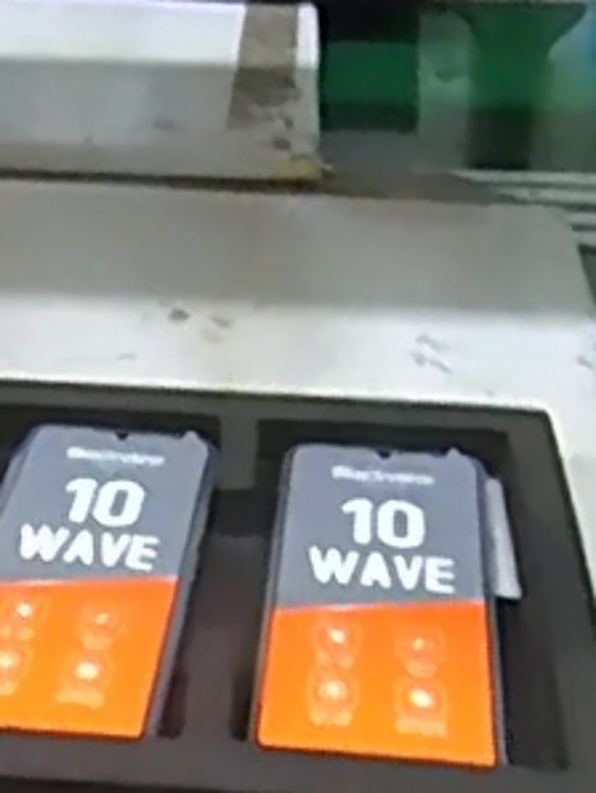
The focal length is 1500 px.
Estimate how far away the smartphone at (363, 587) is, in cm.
53.7
